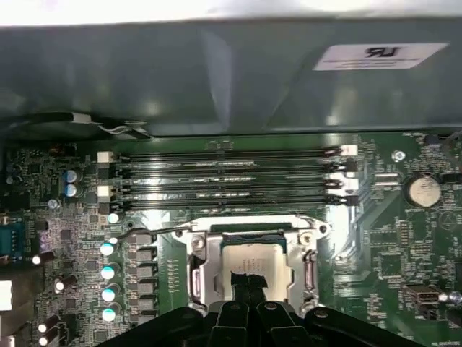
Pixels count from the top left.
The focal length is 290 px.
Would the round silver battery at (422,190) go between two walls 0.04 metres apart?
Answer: yes
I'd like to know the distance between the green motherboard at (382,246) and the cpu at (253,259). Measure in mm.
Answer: 88 millimetres
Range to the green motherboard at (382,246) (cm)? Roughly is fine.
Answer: 19 centimetres
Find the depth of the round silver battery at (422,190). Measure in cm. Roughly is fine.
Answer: 18 centimetres
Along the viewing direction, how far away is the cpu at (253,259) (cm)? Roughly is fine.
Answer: 18 centimetres
